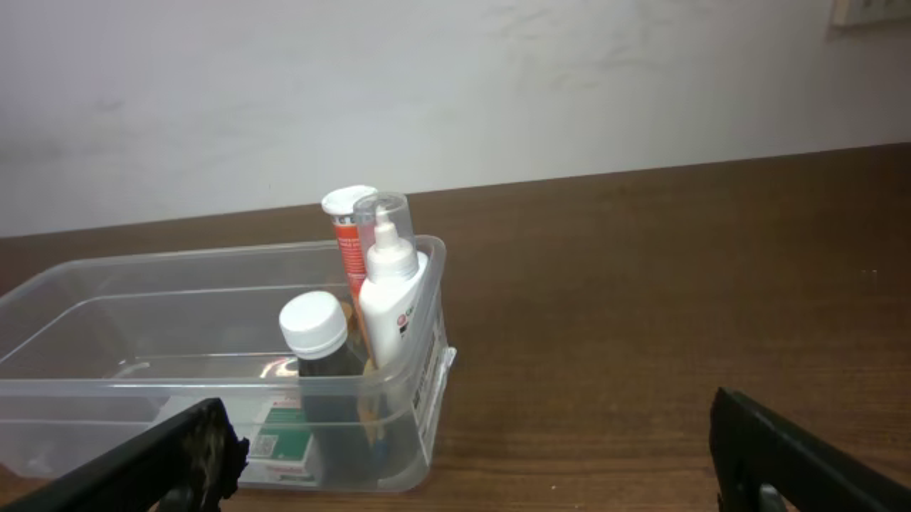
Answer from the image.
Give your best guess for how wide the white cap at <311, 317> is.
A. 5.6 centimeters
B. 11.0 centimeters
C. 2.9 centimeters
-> C
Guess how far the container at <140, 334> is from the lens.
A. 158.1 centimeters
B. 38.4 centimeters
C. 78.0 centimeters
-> B
